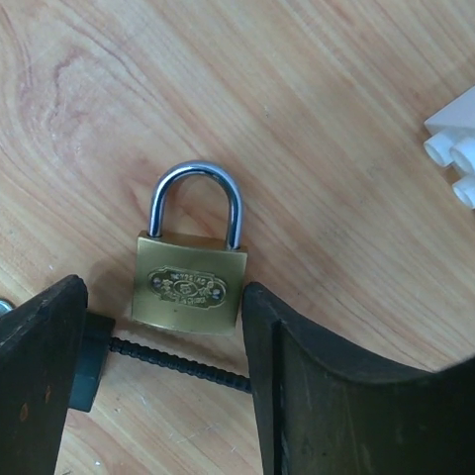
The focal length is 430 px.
How far does the brass padlock extend at its longest? Tell me briefly. I'd say 6.0cm.
What width must the gripper clear to close on the brass padlock? Tell me briefly. It's about 3.7cm across.
Tell me the distance from the viewpoint to the brass padlock. Tell me briefly. 14.4cm or so.
